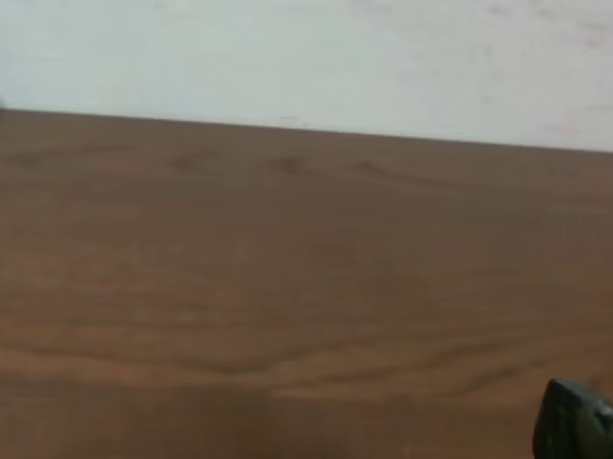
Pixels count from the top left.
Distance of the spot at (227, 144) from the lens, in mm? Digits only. 560
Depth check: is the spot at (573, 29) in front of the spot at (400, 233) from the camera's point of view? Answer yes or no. no
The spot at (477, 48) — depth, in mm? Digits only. 592
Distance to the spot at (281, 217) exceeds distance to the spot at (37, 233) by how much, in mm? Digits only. 66
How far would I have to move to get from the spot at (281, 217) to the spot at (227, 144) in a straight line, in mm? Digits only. 127
